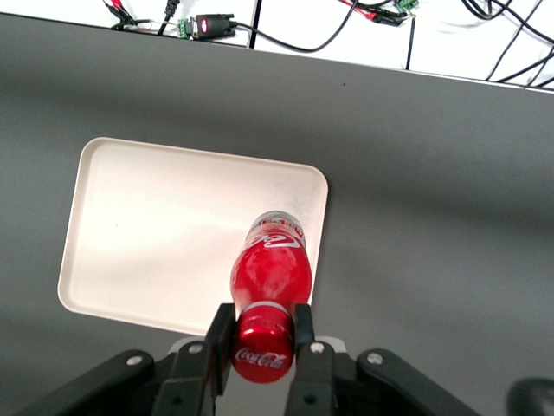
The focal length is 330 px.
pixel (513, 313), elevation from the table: 0.0 cm
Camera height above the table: 49.3 cm
